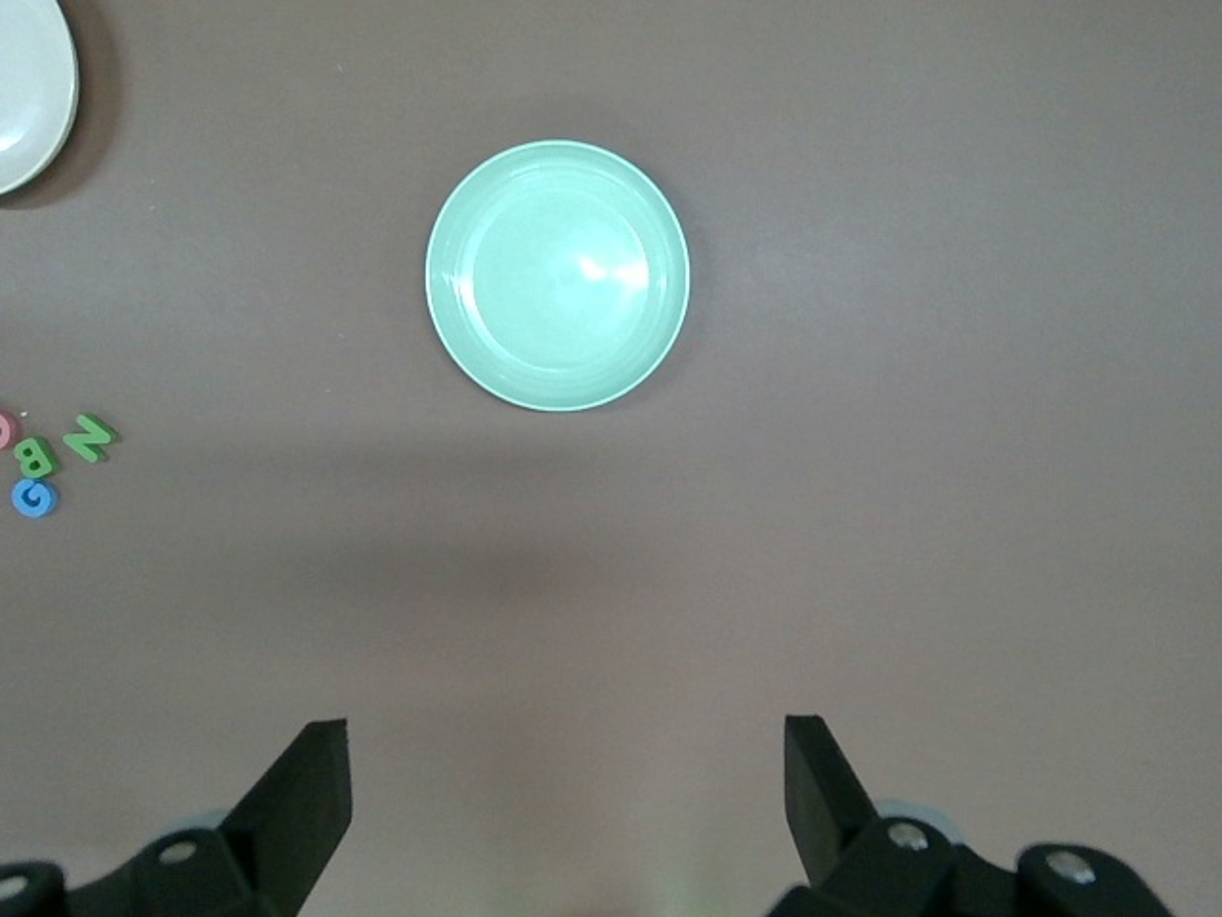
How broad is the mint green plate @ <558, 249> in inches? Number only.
7.8
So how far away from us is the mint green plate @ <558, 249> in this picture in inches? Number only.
22.4
